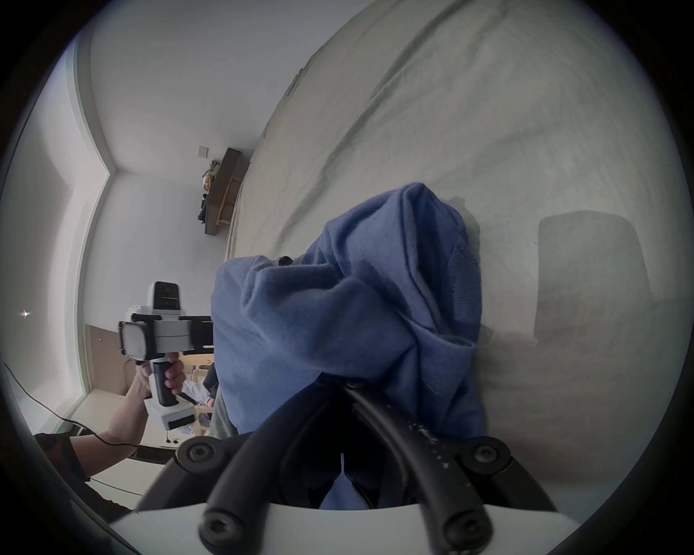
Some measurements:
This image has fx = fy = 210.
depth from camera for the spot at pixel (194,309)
1.96 m
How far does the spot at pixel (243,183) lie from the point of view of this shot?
1.08 m
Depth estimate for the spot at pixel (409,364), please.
0.08 m
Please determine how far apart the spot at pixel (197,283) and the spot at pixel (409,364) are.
2.63 m
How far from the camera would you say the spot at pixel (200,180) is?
1.88 m
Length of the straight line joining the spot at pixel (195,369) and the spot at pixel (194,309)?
1.81 m
